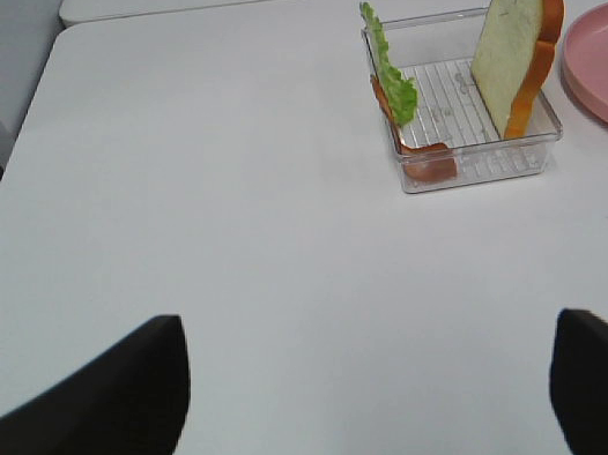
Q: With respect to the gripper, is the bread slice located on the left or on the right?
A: right
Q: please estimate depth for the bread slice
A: 0.470 m
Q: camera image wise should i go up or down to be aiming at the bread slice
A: up
